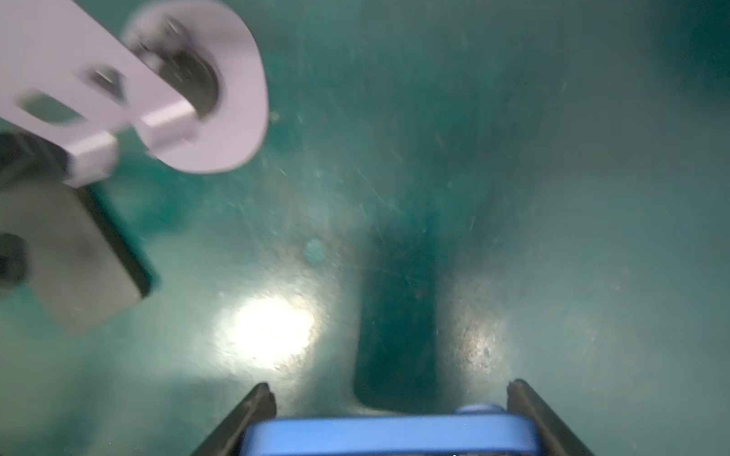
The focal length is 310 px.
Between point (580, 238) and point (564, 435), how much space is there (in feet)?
0.393

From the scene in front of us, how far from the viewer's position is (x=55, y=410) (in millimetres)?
253

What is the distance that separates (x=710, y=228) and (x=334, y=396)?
0.746 ft

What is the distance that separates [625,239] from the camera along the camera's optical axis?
0.150m

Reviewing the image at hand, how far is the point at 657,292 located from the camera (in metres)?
0.152

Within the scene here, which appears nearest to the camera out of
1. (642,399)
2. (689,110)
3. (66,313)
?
(689,110)

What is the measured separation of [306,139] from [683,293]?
0.216 meters

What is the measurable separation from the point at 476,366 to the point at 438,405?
1.38 inches

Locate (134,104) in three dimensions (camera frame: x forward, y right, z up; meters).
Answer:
(0.122, -0.086, 0.044)

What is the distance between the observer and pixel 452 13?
14.3 centimetres

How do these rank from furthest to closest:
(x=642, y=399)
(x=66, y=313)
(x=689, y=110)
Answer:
1. (x=66, y=313)
2. (x=642, y=399)
3. (x=689, y=110)

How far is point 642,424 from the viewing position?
0.557 feet

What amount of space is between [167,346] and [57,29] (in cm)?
18.5

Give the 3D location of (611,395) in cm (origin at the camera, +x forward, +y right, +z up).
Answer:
(16.9, 14.5, -9.2)

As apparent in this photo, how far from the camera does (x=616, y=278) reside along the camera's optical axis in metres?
0.155

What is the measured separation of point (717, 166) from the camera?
0.442 ft

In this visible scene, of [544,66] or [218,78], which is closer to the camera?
[544,66]

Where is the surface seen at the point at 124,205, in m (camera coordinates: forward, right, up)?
(0.201, -0.147, 0.013)

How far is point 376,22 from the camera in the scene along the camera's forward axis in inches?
5.91

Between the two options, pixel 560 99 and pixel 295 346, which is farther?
pixel 295 346

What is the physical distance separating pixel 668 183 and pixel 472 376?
14.1 cm

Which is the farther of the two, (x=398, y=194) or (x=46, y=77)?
(x=398, y=194)

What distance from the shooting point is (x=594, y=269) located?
6.13 inches
